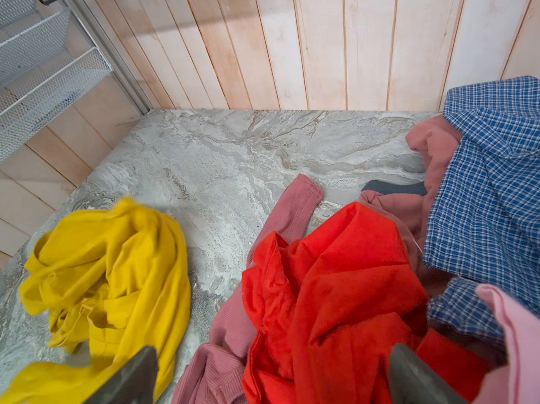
Q: Forward distance along the gripper's axis, fingertips to the blue checked cloth at (539,226) in inches?
A: 4 inches
Q: if the hand moves 11 inches straight ahead, does it still fall short of the yellow cloth at (108,266)
Write 1 for yes and 0 for no.
A: 0
Q: Should the end effector go left or right so it's aligned with the yellow cloth at (108,266)?
A: Left
